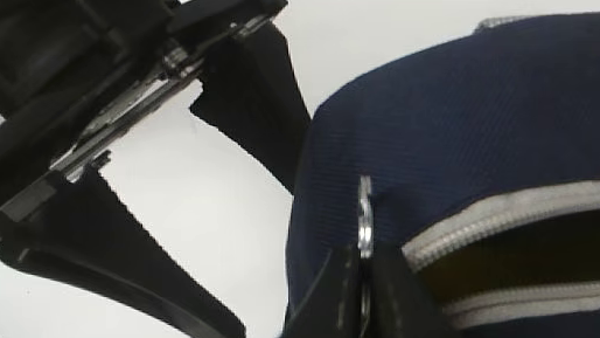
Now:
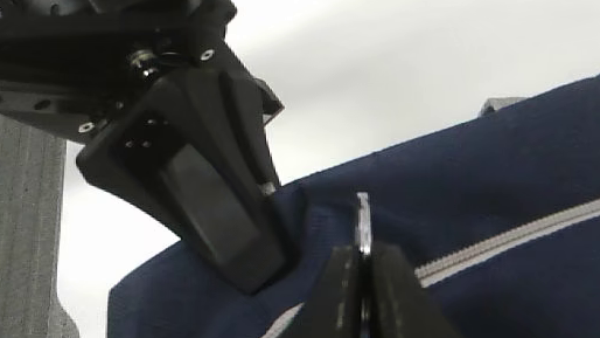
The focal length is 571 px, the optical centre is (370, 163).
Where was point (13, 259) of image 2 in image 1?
out of view
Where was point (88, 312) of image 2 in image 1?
[25, 326]
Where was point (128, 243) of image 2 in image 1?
hidden
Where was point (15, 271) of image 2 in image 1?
out of view
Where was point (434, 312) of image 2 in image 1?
on the gripper
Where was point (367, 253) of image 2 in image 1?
on the gripper
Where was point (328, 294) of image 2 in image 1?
on the gripper
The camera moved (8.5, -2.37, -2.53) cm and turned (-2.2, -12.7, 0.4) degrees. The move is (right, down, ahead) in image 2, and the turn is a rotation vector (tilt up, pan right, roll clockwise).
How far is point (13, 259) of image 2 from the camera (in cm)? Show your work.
Match in image 1: out of view, so can't triangulate
Depth ≈ 164.8 cm
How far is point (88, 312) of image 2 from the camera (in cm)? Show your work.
Match in image 1: (25, 326)
Lens distortion: small
Corrected for the turn = (25, 326) rotated by (2.2, 12.7, -0.4) degrees = (183, 290)
Parallax in x = 183 - 88 = 95 px
Pixels from centre = 183 - 370 = -187 px
Depth = (focal length · move right - pixels from centre · move ahead) / parallax = (571 · 8.5 - (-187) · (-2.53)) / 95 = (4853.5 - 473.11) / 95 = 4380.39 / 95 = 46.1 cm
